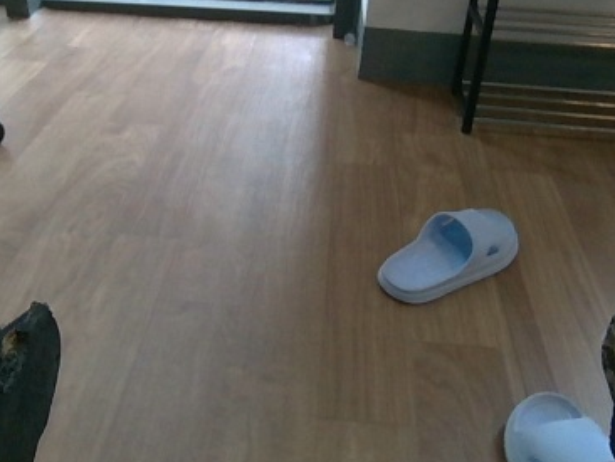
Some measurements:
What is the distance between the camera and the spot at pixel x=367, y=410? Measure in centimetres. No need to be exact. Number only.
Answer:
71
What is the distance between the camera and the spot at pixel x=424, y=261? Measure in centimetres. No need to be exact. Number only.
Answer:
87
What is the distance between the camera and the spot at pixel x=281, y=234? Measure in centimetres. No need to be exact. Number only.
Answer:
95
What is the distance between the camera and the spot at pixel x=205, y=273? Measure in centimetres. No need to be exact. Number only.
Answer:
87
